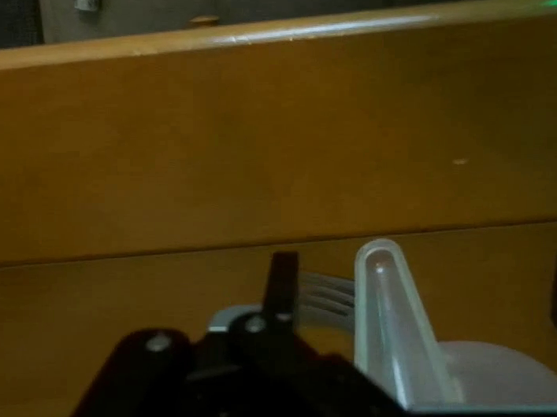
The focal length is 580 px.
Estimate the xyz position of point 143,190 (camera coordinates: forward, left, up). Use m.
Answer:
(0.241, 0.055, 0.007)

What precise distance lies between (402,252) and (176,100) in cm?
10.8

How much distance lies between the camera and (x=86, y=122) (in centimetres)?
23.3

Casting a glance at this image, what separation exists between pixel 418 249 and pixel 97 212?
13.5 cm

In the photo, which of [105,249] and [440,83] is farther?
[105,249]

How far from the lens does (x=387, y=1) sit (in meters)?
1.021

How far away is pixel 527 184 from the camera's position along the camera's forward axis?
0.740 ft

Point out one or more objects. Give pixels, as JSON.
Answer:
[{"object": "handle", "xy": [379, 289]}]

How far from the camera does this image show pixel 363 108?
0.221m

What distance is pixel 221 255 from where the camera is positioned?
24.8 centimetres

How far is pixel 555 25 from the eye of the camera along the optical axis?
205 mm

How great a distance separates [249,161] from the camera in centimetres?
23.3

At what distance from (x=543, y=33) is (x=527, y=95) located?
2.3 cm

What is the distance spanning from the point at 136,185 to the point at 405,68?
11.7cm

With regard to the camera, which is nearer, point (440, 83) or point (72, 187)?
point (440, 83)

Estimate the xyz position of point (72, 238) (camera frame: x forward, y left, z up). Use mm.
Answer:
(251, 86, -12)

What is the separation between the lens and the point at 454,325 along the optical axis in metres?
0.249

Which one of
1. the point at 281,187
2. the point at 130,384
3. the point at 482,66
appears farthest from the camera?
the point at 281,187
